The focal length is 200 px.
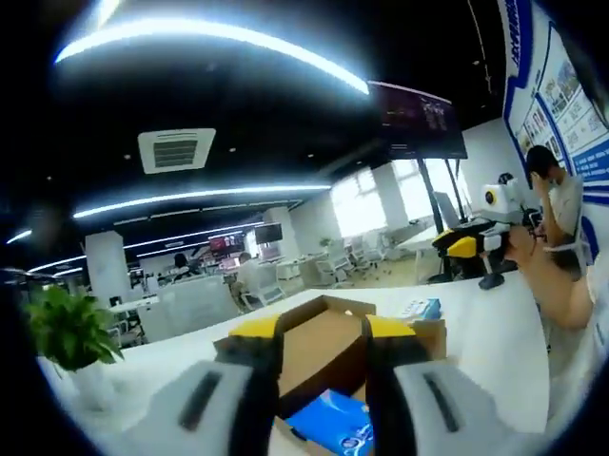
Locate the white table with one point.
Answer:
[495,332]

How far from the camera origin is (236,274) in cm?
295.2

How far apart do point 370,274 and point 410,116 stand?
359.3cm

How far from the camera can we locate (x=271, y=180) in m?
4.29

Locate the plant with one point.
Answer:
(71, 328)

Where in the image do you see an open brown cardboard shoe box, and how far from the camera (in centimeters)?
(319, 347), 32.1 centimeters

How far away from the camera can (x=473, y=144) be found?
2986 mm

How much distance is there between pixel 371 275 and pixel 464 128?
3.85m

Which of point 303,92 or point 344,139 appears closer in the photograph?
point 303,92

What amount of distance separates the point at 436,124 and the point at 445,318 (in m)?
0.83

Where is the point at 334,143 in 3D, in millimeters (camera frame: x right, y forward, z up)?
(291, 3486, 1620)

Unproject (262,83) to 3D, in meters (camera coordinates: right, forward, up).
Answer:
(-0.594, 1.610, 1.544)

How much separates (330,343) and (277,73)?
2231 mm

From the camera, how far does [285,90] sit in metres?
1.85

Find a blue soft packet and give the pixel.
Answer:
(328,427)

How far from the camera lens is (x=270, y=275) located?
278.1 centimetres

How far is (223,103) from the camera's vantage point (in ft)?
5.47

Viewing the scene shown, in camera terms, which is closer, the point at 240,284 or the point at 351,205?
the point at 240,284

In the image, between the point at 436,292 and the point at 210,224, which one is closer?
the point at 436,292

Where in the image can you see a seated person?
(552, 190)

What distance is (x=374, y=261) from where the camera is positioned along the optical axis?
13.020 ft

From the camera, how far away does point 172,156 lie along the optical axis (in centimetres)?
187.2
